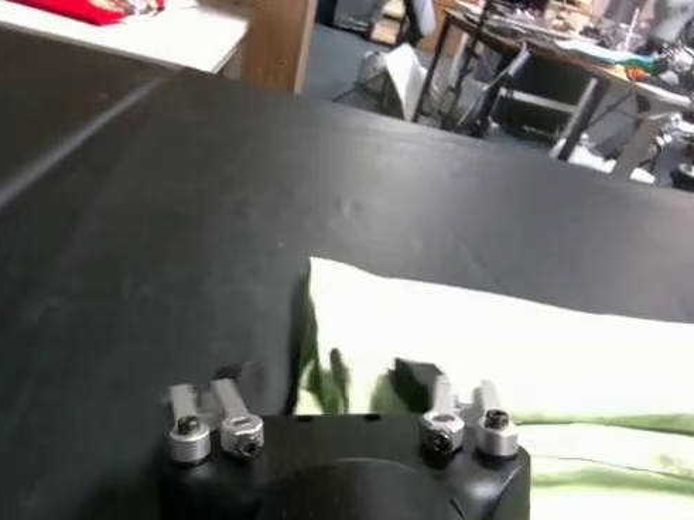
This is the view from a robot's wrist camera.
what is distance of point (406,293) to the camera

298 millimetres

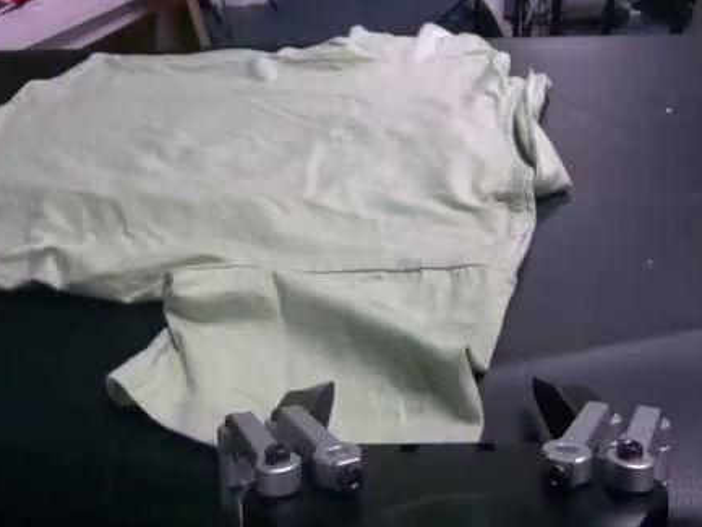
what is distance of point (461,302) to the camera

282 millimetres

